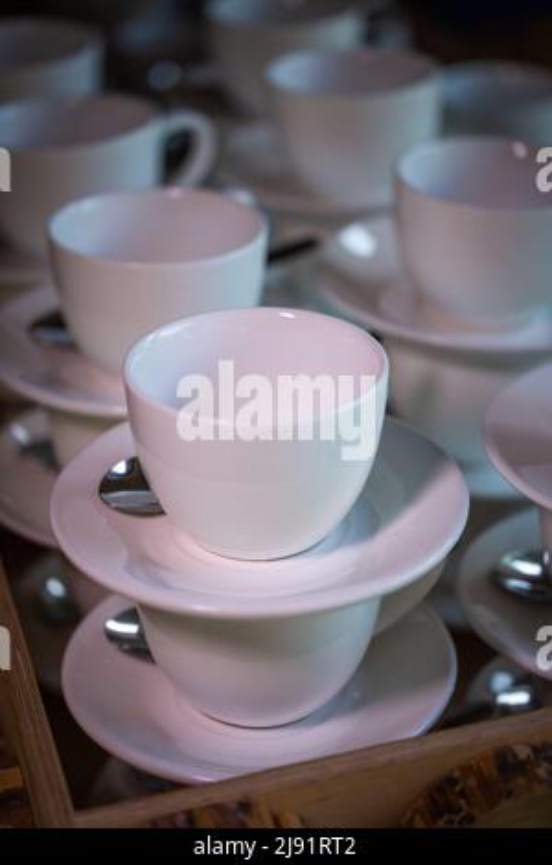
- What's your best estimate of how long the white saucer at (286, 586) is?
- about 14.2 cm
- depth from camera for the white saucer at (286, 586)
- about 76.6 cm
